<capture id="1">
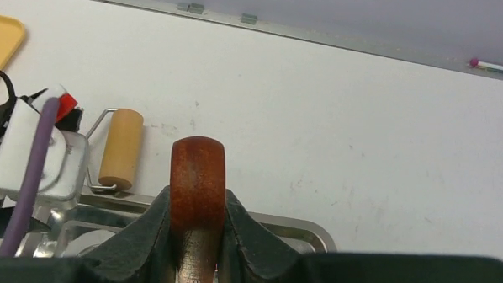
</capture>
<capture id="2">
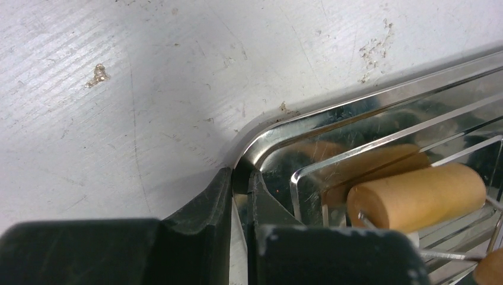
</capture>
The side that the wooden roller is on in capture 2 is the right.
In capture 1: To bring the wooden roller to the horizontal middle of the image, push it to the right.
